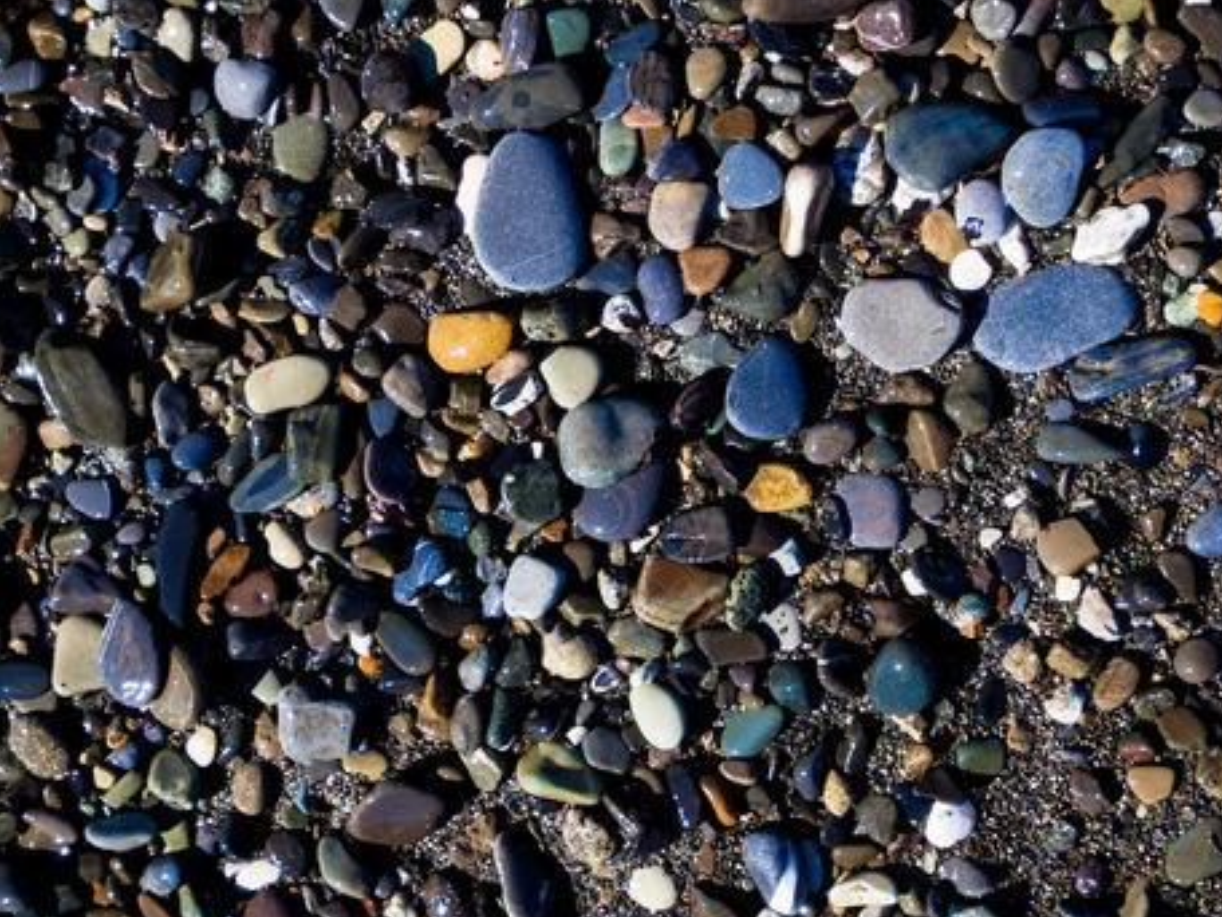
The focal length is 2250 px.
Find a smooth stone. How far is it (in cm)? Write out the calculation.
Location: (1054, 317)
Edges: (976, 344), (1132, 290)
Size in pixels = sqrt((1132 - 976)^2 + (344 - 290)^2) = 165 px
Actual size ≈ 4.5 cm
Distance = focal length * actual size / size in pixels = 2250 * 4.5 / 165 = 61.4 cm
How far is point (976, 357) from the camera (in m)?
0.624
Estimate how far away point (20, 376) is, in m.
0.641
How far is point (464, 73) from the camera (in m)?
0.634
